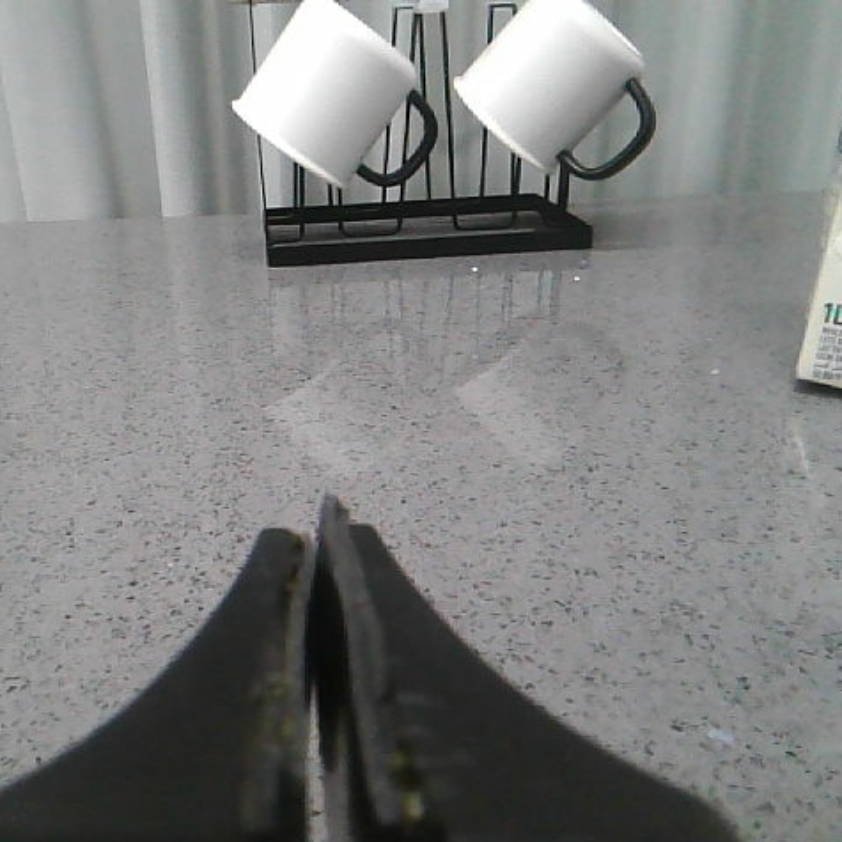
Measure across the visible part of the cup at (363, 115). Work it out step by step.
Actual span ≈ 12.4 cm
Edge pixels: (271, 50), (424, 159)
Span in the image = √((424 − 271)² + (159 − 50)²) = 188 px
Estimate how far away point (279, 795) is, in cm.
6.2
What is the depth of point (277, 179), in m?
0.734
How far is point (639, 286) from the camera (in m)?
0.522
